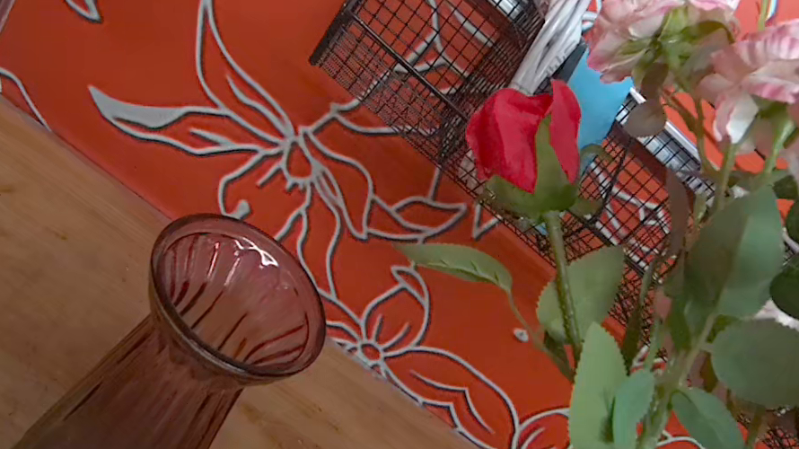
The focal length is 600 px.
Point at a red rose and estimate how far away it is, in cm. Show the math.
Position in the image: (505, 122)
Edges: (470, 147), (577, 131)
Apparent span = √((577 − 470)² + (147 − 131)²) = 108 px
Real span ≈ 5.0 cm
Distance from the camera = focal length × real span ÷ apparent span = 600 × 5.0 ÷ 108 = 27.8 cm
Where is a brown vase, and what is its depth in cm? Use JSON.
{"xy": [230, 328], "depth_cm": 34.8}
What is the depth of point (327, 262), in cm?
67.0
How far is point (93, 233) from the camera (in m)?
0.554
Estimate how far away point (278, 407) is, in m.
0.561
